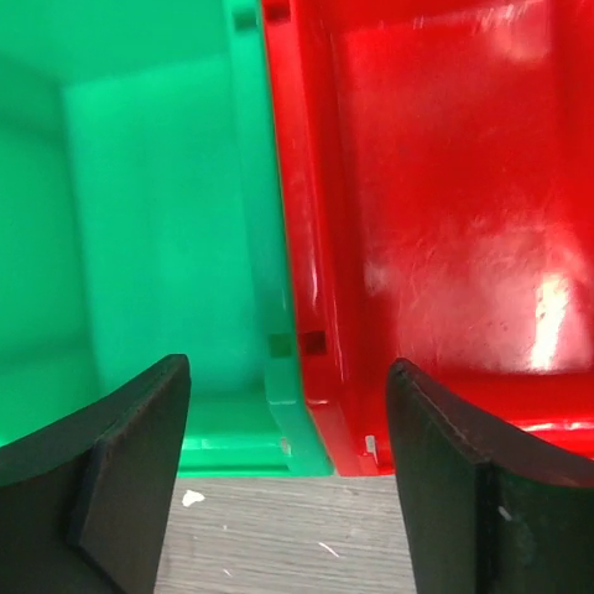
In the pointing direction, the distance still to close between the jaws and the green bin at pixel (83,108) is 13.3cm.
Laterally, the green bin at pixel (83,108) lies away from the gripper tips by 8.9cm to the left.
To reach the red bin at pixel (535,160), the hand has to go right.
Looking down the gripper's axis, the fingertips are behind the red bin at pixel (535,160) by 8.7cm.
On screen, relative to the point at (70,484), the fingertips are higher.
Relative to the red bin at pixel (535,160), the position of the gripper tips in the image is lower.
